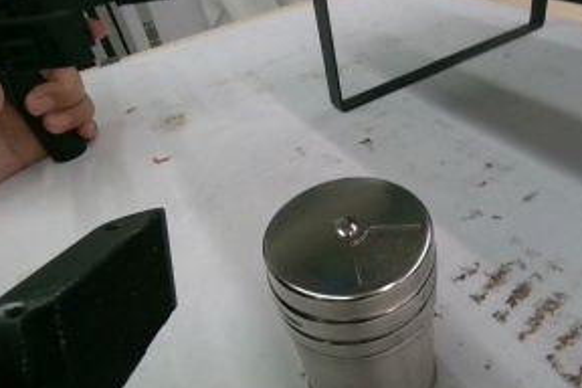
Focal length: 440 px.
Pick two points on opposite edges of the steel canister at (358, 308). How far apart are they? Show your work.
Actual size ≈ 3.6 cm
Edge pixels: (279, 308), (433, 308)
Size in pixels = 433 - 279 = 154 px
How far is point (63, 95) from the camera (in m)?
0.283
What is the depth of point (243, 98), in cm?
35.0
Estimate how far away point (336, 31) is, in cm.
44.0
